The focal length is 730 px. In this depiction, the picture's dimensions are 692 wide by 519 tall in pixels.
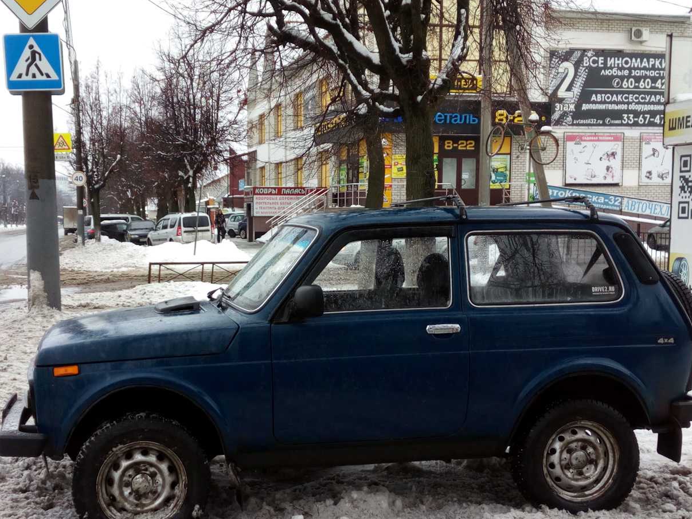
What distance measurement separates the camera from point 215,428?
3987mm

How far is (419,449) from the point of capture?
4189 mm

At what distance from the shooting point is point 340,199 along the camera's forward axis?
3388 cm

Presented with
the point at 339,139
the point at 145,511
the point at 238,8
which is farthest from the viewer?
the point at 339,139

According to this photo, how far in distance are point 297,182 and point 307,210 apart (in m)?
6.88

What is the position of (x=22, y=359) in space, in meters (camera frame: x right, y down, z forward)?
(-3.57, 1.10, 7.84)

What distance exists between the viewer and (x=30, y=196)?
9.71m

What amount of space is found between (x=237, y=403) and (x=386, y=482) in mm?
1422

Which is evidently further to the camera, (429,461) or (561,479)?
(429,461)

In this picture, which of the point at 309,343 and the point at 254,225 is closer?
the point at 309,343

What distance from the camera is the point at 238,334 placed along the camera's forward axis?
3.90 metres

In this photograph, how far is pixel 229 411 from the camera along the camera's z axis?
387 cm

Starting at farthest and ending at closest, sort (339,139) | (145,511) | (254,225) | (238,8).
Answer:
(254,225) → (339,139) → (238,8) → (145,511)

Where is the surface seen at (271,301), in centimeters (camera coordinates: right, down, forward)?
(-41, 23, 400)

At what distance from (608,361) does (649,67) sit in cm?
3299

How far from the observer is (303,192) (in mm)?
34240

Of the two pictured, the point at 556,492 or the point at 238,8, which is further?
the point at 238,8

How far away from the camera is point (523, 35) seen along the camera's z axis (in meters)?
11.7

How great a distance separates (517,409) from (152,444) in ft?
6.67

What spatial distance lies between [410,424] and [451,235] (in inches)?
43.1

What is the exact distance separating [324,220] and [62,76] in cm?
646

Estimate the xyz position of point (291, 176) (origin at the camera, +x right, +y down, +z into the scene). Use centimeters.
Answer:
(-313, -471, 4180)

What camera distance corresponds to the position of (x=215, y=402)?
12.6 feet
